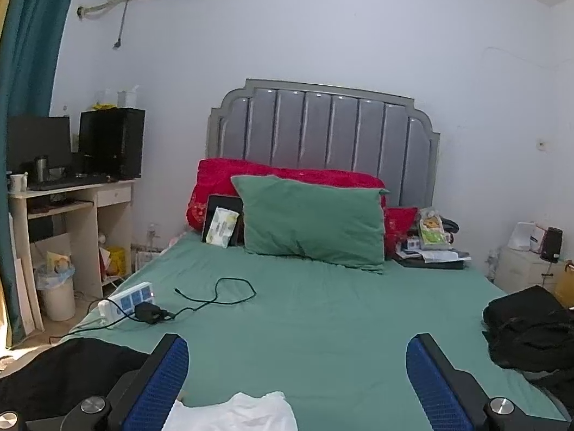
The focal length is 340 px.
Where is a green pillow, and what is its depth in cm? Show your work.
Location: (313, 222)
Edge pixels: (243, 214), (384, 231)
Apparent size = sqrt((384 - 243)^2 + (231 - 214)^2) = 142 px
Actual size ≈ 60.0 cm
Depth = focal length * actual size / apparent size = 340 * 60.0 / 142 = 143.7 cm
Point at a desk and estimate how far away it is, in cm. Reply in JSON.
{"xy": [74, 206], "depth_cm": 142.6}
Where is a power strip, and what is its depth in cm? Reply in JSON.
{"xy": [128, 298], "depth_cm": 77.1}
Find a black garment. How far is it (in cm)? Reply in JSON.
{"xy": [57, 374], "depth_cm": 41.4}
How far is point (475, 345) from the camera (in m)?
0.795
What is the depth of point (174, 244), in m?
1.422
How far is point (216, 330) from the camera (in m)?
0.797
